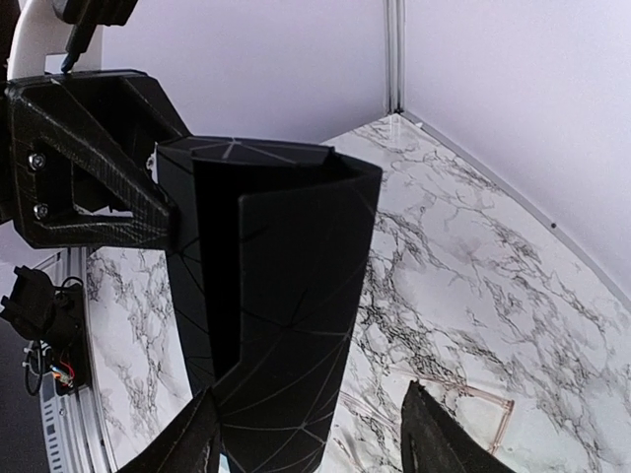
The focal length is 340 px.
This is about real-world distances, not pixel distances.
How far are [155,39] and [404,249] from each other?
493 mm

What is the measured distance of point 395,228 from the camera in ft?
1.628

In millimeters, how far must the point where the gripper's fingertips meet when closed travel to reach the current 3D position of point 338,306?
32

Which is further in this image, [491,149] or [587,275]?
[491,149]

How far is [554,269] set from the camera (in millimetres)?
405

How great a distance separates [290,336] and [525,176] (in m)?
0.564

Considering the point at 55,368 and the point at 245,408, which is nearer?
the point at 245,408

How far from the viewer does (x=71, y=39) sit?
0.336 ft

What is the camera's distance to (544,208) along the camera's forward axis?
480mm

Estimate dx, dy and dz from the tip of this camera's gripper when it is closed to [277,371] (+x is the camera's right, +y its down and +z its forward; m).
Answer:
(-0.010, -0.011, 0.003)

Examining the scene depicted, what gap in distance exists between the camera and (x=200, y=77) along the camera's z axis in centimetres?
51.0

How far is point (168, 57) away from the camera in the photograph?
460 millimetres

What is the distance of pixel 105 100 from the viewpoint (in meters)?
0.127

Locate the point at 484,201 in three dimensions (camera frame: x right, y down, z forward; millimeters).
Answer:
(289, -53, 504)

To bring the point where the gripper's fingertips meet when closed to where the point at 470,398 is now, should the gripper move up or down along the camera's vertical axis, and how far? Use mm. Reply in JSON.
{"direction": "down", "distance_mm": 134}

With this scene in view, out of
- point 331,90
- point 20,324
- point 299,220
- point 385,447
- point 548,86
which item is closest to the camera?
point 299,220

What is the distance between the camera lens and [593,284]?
0.375 meters

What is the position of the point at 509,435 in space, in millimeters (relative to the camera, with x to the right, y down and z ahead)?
(224, 223, 287)

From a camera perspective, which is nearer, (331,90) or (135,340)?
(135,340)

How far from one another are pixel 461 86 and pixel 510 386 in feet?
1.631

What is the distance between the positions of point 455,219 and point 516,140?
0.590 feet

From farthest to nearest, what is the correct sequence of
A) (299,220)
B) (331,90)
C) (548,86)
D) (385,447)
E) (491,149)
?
(331,90)
(491,149)
(548,86)
(385,447)
(299,220)

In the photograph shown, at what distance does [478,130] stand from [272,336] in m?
0.605

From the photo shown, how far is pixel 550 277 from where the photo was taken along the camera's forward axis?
0.398 metres

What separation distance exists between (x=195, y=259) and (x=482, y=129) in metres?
0.597

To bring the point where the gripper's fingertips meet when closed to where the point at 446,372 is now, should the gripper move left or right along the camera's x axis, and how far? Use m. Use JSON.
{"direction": "right", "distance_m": 0.159}

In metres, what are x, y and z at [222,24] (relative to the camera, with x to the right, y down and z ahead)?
(-0.137, -0.338, 0.466)
